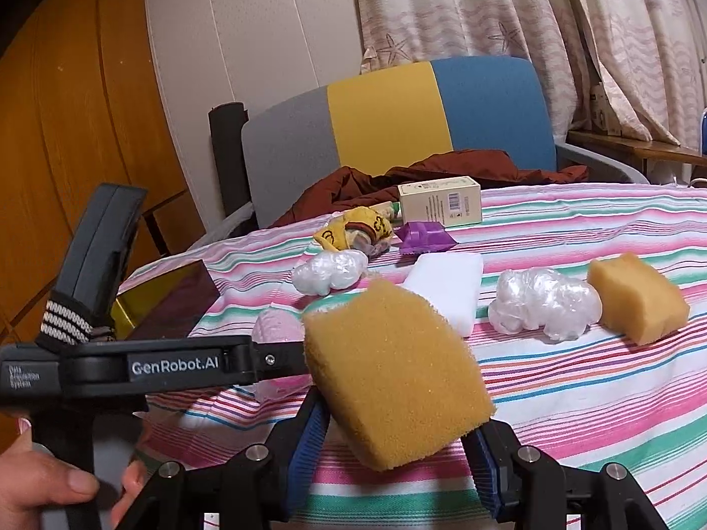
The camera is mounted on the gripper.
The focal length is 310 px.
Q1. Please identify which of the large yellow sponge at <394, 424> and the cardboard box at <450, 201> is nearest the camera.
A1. the large yellow sponge

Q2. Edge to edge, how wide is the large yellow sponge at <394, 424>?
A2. roughly 47 millimeters

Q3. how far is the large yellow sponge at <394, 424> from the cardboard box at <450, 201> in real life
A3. roughly 306 millimeters

